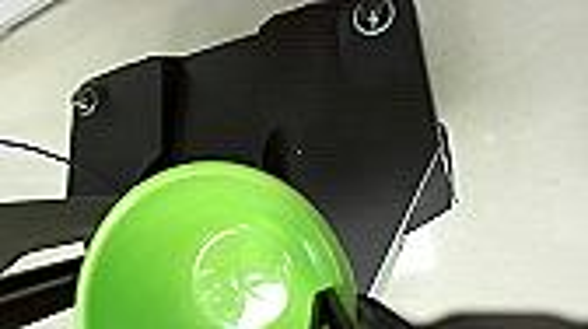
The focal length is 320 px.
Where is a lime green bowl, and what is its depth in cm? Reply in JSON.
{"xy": [215, 253], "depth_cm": 17.7}
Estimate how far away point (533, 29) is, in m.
0.609
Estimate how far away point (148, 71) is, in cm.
56.9
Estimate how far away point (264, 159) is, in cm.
42.3
